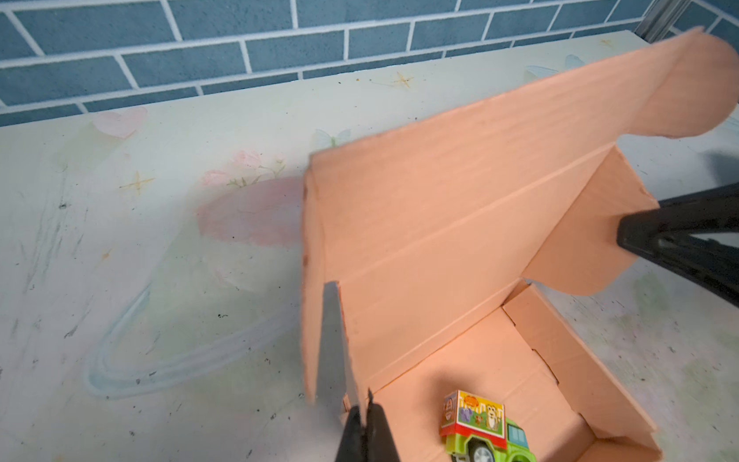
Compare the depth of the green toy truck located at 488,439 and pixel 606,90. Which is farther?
The green toy truck located at 488,439.
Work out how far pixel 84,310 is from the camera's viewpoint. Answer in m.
About 0.219 m.
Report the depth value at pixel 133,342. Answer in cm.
About 21.0 cm.
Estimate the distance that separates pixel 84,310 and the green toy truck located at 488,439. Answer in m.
About 0.296 m.
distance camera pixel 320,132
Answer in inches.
About 13.6 in.
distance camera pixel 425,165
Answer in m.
About 0.078 m.
